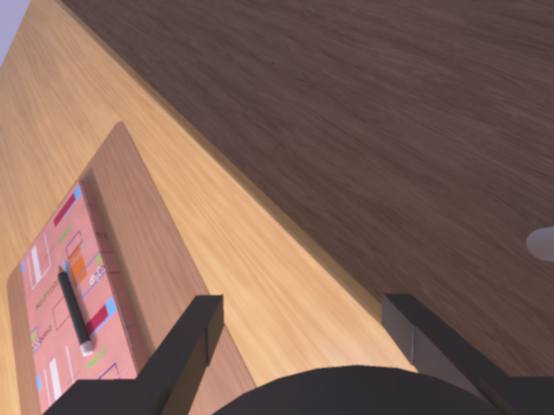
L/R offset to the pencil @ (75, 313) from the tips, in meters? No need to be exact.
Left 0.19 meters
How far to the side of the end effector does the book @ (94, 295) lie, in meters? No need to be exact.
Left 0.17 meters
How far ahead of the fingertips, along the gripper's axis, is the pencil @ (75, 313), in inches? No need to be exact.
4 inches
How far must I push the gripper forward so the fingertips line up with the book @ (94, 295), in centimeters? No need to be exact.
11 centimeters
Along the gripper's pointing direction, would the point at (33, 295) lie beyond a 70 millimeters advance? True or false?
True
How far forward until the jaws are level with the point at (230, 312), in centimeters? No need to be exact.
6 centimeters
